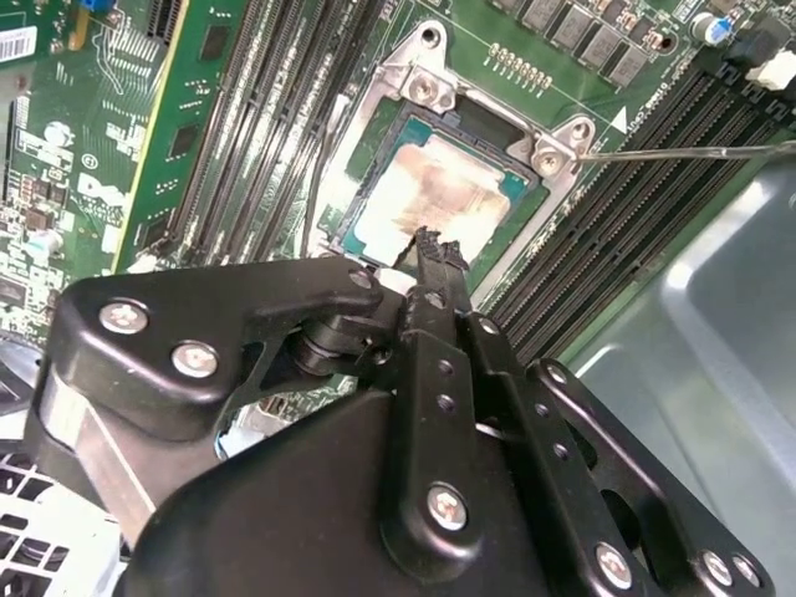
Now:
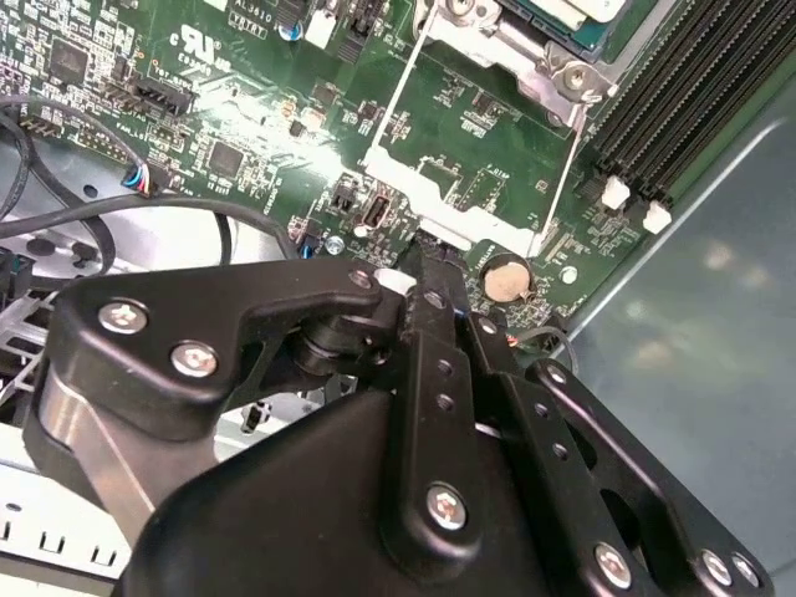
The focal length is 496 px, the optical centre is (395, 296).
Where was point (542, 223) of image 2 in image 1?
hidden
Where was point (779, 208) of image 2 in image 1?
hidden
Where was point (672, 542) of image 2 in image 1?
on the gripper
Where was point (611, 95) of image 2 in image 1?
hidden
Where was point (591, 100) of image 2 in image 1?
hidden
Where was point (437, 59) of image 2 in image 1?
hidden
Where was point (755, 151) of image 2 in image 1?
[596, 365]
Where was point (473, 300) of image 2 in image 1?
hidden
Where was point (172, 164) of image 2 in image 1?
hidden
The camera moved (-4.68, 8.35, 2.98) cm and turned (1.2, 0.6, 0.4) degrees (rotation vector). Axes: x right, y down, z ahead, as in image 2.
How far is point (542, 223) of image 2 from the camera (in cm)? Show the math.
Same point in image 1: hidden, so can't triangulate
Depth by eye ~ 20.0 cm
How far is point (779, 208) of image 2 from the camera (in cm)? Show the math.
Same point in image 1: hidden, so can't triangulate
Depth by eye ~ 15.7 cm
